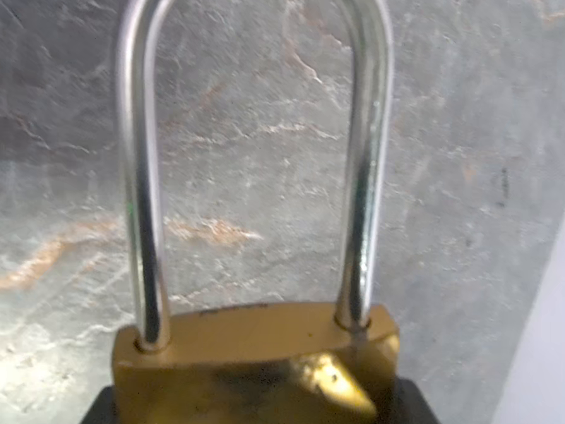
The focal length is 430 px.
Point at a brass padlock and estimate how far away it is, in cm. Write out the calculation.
Position in the image: (253, 405)
Endpoints: (127, 222), (377, 222)
Span in pixels = 377 - 127 = 250 px
True span ≈ 4.8 cm
Distance from the camera = focal length * true span / span in pixels = 430 * 4.8 / 250 = 8.3 cm
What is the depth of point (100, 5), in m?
0.141
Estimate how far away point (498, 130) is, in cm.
35.9
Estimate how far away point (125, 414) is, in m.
0.082
